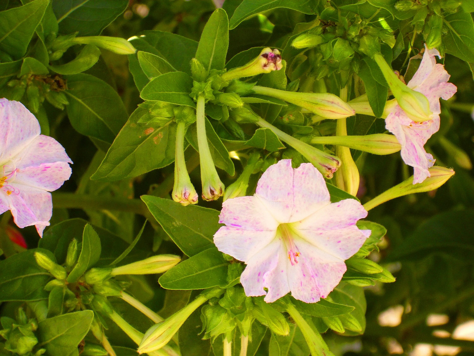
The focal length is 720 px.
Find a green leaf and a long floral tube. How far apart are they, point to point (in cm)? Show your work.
Green leaf: pixel (138, 148), depth ≈ 16.0 cm
Long floral tube: pixel (363, 143), depth ≈ 15.2 cm
Difference in the image plane ≈ 4.9 cm
Depth difference = 16.0 - 15.2 = 0.8 cm
Total distance = √(difference in the image plane² + depth difference²) = √(4.9² + 0.8²) = 5.0 cm
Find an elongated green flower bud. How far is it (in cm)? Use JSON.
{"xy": [206, 158], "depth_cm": 14.3}
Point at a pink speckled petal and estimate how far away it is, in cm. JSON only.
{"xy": [331, 243], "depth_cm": 14.9}
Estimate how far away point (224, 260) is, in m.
0.158
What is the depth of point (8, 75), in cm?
16.1
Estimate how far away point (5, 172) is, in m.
0.155
